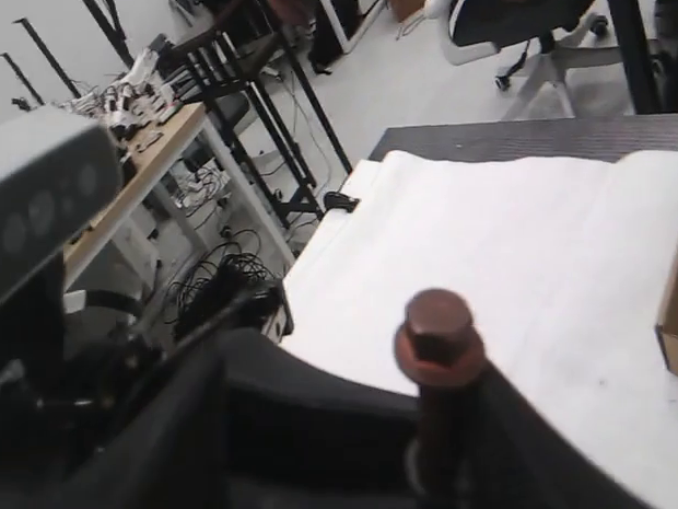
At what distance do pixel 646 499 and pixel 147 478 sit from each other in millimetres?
339

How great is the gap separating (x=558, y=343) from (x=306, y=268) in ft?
1.123

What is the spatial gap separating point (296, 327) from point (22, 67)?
8.560 ft

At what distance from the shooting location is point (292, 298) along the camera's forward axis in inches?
26.30

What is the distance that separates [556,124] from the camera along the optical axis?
61.2cm

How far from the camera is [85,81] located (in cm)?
282.6

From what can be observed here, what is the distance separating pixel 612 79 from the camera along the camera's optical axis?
1843mm

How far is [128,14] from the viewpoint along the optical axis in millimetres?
2835

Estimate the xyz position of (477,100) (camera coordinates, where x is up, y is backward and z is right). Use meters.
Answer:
(0.612, -2.170, 0.549)

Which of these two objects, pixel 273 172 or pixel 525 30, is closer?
pixel 525 30

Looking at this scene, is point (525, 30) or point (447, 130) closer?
point (447, 130)

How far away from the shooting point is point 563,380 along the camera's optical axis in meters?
0.406

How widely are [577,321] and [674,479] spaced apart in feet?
0.437

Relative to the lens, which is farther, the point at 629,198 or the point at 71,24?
the point at 71,24

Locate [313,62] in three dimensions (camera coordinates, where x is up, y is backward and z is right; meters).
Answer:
(1.215, -3.472, -0.163)

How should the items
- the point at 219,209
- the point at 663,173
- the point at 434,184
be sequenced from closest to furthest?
the point at 663,173 < the point at 434,184 < the point at 219,209

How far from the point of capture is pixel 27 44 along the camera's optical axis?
2584 mm

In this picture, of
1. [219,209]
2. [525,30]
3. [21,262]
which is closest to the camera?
[21,262]

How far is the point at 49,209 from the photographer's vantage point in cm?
13.3

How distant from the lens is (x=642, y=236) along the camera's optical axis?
450 millimetres

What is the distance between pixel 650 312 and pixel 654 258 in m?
0.051

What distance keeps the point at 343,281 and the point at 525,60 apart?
6.105ft

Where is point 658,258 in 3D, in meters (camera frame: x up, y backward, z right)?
(-0.003, -0.428, 0.248)
